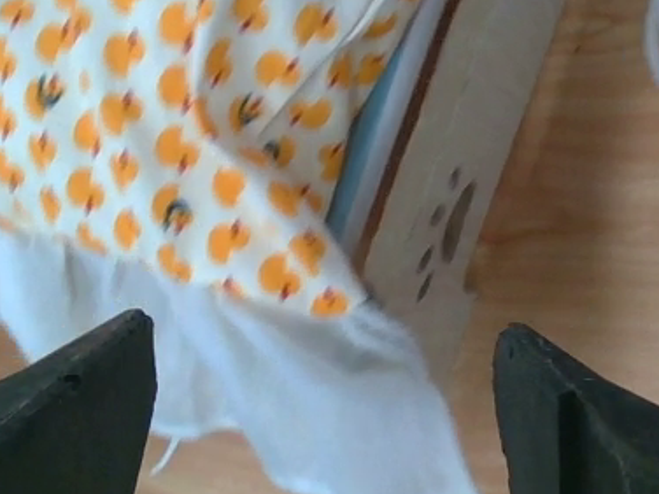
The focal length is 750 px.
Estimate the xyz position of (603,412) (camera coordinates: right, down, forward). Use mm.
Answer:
(34, 20, 92)

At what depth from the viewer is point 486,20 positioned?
25.3cm

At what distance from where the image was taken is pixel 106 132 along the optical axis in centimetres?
27.8

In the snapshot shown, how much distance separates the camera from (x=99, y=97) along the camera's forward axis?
0.275 m

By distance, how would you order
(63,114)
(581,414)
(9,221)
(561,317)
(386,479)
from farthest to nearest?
(561,317), (9,221), (63,114), (386,479), (581,414)

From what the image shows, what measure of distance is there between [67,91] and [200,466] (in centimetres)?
25.6

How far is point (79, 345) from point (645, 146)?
323mm

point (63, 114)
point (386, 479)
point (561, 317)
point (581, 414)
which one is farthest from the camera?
point (561, 317)

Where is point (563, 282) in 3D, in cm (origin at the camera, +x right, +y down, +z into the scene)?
(12.0, 1.8, 38.1)

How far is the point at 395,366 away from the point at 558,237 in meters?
0.169

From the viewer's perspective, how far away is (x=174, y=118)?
0.278m

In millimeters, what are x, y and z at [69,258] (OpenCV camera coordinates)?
(-111, 5, 325)

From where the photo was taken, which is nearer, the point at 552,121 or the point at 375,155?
the point at 375,155

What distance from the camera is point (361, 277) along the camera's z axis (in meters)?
0.265

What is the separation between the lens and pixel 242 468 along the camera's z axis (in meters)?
0.446

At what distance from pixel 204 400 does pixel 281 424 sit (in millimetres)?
65

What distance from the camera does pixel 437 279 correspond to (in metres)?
0.310

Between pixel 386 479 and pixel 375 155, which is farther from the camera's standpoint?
pixel 375 155

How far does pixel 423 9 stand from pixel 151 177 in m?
0.125

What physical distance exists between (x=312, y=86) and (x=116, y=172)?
0.263 feet

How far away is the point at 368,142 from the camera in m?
0.309

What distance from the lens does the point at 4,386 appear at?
106mm

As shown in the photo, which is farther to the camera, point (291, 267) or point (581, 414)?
point (291, 267)
